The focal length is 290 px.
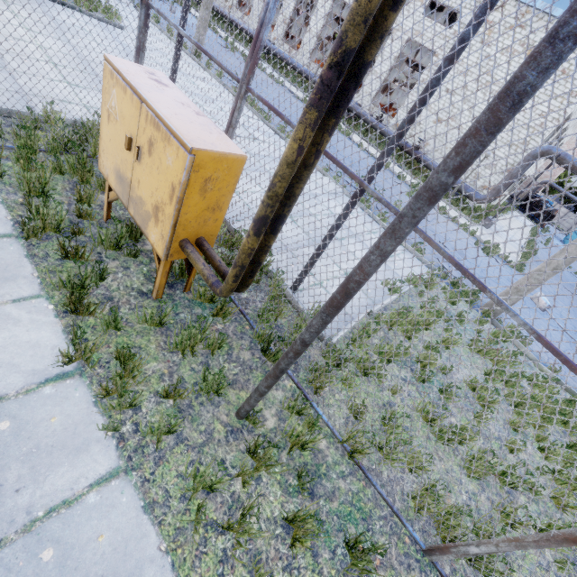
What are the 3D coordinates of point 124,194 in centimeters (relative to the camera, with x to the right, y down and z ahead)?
(-193, -111, 340)

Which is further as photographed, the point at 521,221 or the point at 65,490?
the point at 521,221

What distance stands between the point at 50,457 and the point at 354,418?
10.5 ft

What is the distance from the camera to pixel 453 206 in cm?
1855

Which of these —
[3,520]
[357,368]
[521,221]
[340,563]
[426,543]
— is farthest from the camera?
[521,221]

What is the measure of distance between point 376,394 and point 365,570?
6.82 ft

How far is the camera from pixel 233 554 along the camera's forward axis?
2.34 meters

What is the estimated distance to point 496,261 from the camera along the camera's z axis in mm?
14086

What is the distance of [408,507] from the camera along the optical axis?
309 cm

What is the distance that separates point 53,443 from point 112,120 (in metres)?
3.23

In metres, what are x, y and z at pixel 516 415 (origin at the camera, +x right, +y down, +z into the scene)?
(4.18, 2.33, 5.30)

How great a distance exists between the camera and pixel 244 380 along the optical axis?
11.5ft

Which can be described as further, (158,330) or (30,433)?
(158,330)

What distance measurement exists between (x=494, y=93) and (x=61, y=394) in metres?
29.3

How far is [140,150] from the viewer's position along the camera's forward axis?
9.63 feet

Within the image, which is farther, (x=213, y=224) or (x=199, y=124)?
(x=213, y=224)

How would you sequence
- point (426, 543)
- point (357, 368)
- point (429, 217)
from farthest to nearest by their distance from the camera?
point (429, 217)
point (357, 368)
point (426, 543)

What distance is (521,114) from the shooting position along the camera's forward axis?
20.3m

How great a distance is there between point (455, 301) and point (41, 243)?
874 cm

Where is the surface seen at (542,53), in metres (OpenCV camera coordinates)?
(0.96, -0.88, 1.09)

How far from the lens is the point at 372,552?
2.62 metres

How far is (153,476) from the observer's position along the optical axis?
2482mm

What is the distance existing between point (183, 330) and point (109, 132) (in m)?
2.42
